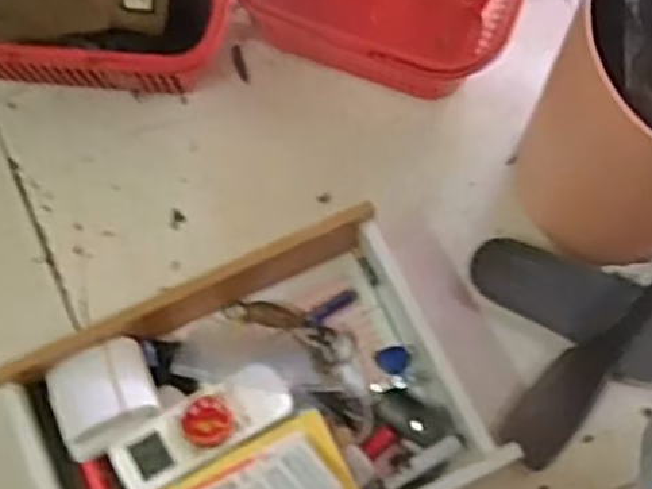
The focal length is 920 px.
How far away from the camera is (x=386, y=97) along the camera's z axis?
37.19 inches

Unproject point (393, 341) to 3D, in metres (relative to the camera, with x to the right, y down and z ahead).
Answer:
(0.063, 0.090, 0.847)

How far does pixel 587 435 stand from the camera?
2.775ft

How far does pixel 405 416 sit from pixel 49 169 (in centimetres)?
43.1

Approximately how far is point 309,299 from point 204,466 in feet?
0.615

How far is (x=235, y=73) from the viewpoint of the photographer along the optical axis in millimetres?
956

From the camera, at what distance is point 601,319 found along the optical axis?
85.7 cm

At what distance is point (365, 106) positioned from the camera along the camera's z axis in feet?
3.088

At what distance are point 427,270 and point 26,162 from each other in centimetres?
41.5

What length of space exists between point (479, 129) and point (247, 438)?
0.396m

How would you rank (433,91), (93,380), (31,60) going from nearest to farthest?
(93,380)
(31,60)
(433,91)

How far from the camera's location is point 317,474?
29.33 inches

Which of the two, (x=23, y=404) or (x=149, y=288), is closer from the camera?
(x=23, y=404)

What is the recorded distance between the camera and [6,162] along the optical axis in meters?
0.930

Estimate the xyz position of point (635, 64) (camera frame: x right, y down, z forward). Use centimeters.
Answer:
(21.8, -12.7, 63.8)

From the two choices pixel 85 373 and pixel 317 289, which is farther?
pixel 317 289

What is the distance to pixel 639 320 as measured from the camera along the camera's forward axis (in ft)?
2.738

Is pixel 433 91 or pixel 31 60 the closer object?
pixel 31 60

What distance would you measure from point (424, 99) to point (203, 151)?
0.233 meters

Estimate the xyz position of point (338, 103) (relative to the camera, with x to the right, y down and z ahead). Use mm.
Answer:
(13, -145, 941)

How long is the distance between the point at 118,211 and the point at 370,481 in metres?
0.365

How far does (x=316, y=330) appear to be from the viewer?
84.3 centimetres

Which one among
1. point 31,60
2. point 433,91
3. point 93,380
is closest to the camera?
point 93,380
